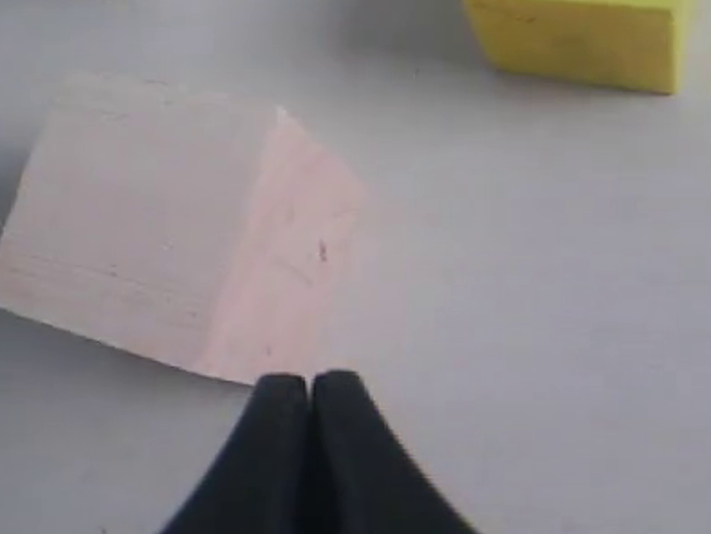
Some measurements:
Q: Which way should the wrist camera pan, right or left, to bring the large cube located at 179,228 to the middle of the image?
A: left
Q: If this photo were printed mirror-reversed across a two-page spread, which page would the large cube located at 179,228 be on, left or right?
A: right
